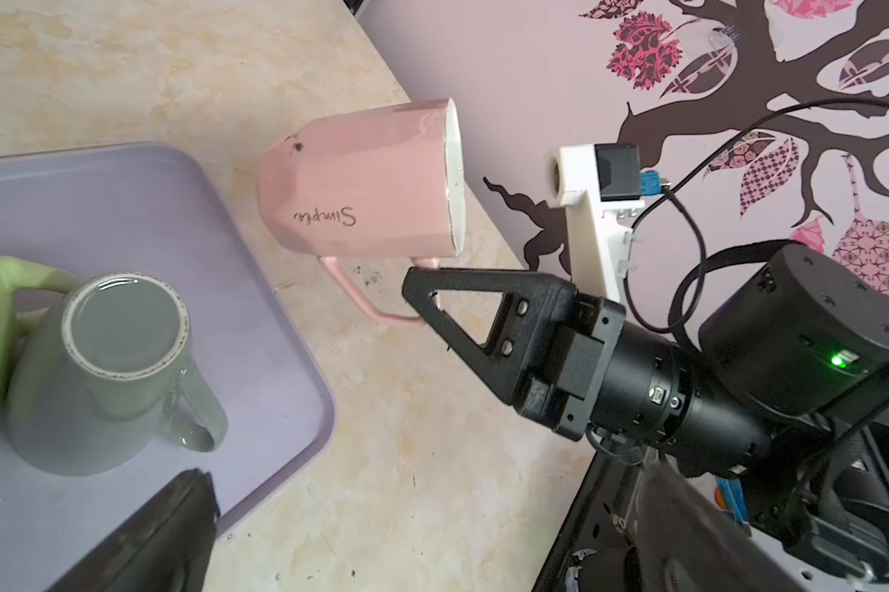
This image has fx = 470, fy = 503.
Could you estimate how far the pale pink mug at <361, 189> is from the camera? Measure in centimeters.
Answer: Somewhere near 23.5 cm.
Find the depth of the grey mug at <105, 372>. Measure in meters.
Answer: Roughly 0.204 m.
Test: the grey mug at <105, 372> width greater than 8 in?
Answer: no
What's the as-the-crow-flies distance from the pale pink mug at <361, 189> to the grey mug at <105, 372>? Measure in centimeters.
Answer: The distance is about 13.6 cm.
